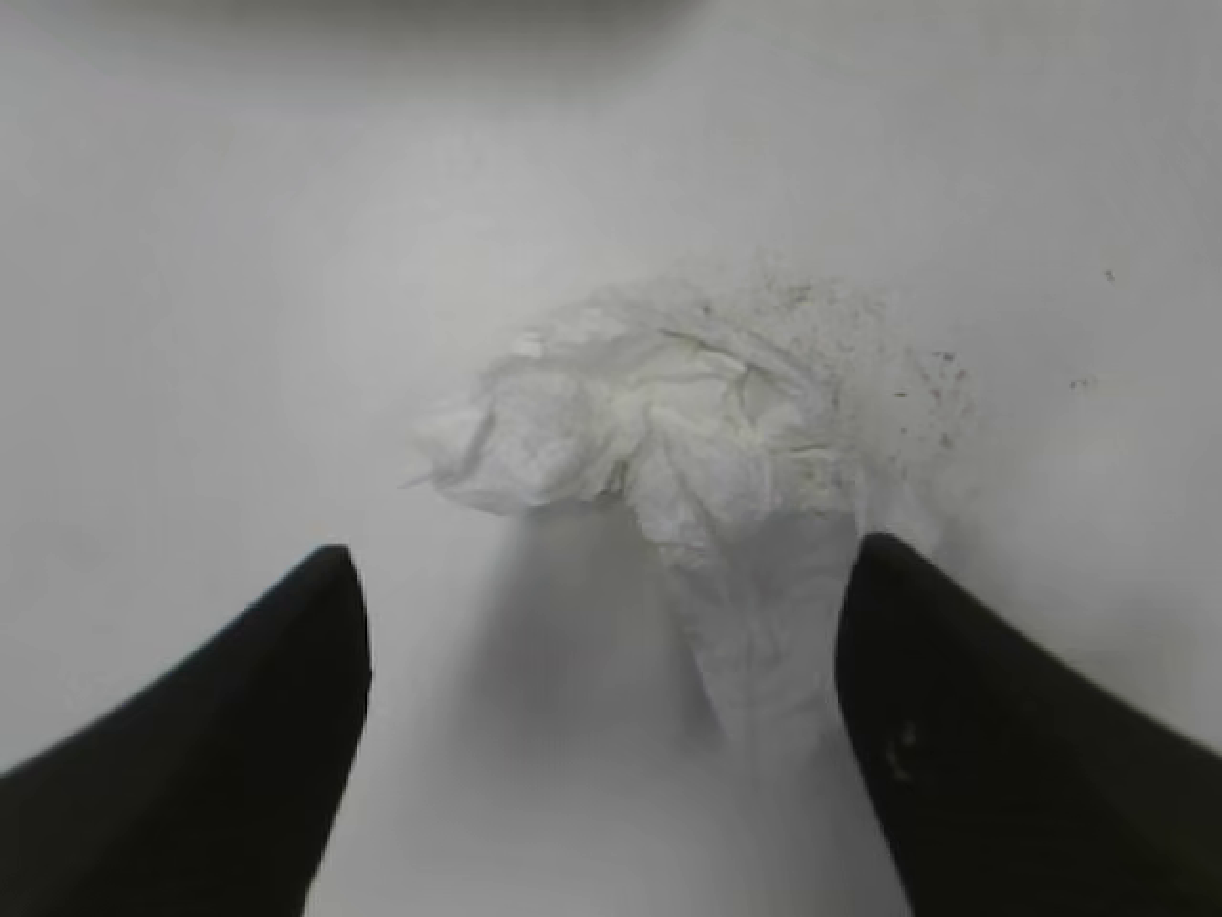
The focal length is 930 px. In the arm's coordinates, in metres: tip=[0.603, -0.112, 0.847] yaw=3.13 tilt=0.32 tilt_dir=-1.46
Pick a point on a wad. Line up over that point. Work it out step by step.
Wad: at (669, 423)
Spot straight below the gripper: (613, 510)
Gap right in the image ≈ 0.011 m
Gap up in the image ≈ 0.020 m
Image right, in the arm's axes = (cos(yaw), sin(yaw)) = (cos(3.13), sin(3.13)) = (-1.000, 0.012)
Image up, in the arm's axes = (-sin(yaw), cos(yaw)) = (-0.012, -1.000)
Move = gap right × image right + gap up × image up = 0.011 × (-1.000, 0.012) + 0.020 × (-0.012, -1.000) = (-0.011, -0.020) m
Goal = tip + move = (0.603, -0.112) + (-0.011, -0.020) = (0.592, -0.132) m
Length of the move = √((-0.011)² + (-0.020)²) = 0.023 m
Lined up to begin with (within 0.02 m)? 0.023 ≥ 0.02, so no
